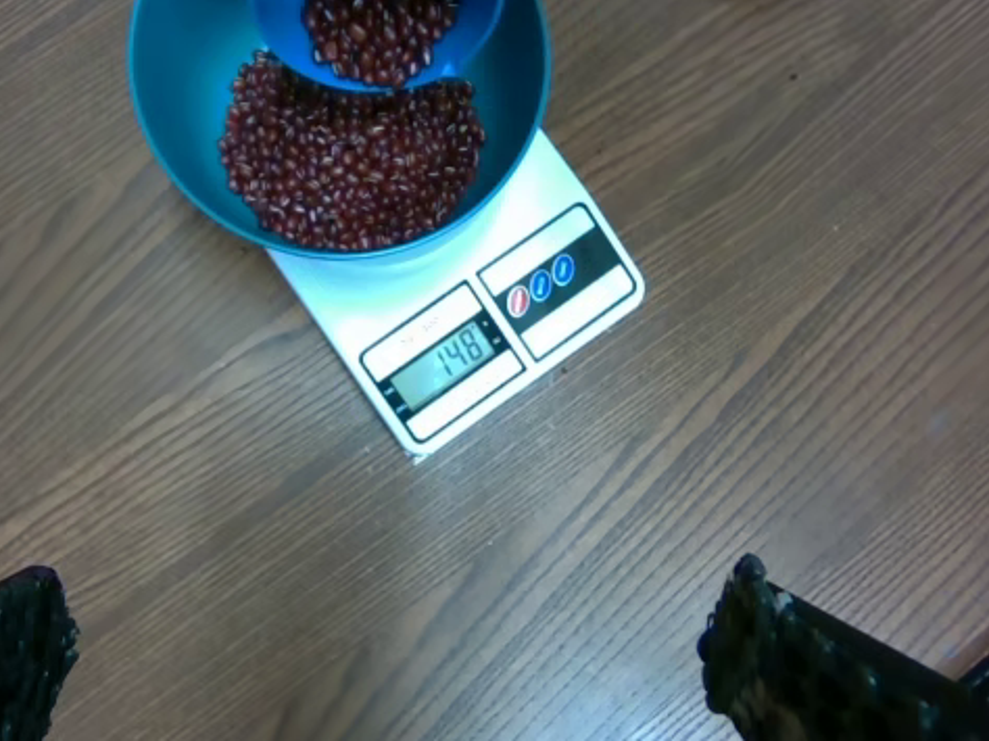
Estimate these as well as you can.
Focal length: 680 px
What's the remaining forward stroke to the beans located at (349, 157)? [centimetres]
~24.4 cm
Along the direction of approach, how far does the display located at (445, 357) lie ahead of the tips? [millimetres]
~242 mm
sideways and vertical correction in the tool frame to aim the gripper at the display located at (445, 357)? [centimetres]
2.1 cm to the right, 7.6 cm down
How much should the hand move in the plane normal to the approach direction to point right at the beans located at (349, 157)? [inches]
1.0 in to the left, 0.9 in up
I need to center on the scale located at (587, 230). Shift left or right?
right
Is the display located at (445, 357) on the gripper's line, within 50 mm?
no
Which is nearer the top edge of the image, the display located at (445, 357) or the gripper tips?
the display located at (445, 357)
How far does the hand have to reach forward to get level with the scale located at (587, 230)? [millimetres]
~276 mm
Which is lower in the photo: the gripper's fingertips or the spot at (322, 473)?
the gripper's fingertips
